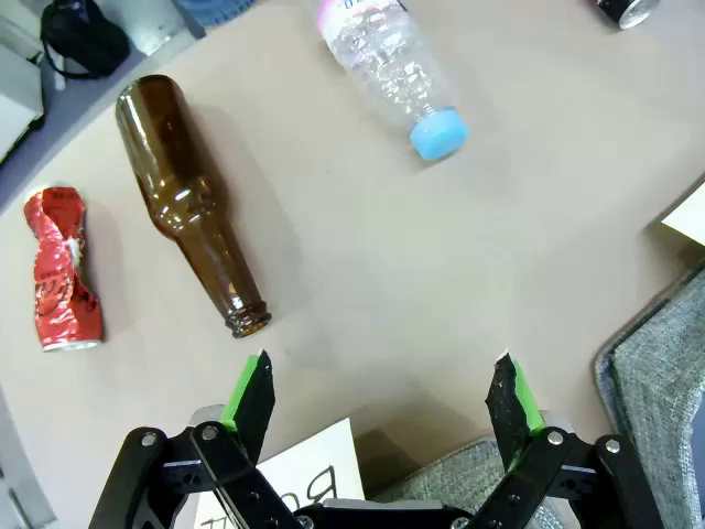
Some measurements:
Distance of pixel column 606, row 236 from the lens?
21.9 centimetres.
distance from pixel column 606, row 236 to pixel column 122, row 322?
34.6 centimetres.
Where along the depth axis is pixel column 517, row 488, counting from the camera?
7.3 centimetres.
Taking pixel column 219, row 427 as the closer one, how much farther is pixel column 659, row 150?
12.0 centimetres.
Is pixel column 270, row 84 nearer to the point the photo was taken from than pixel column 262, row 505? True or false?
False.
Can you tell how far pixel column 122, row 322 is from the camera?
26.8 centimetres.
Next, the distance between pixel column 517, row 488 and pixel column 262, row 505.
5.5 centimetres.
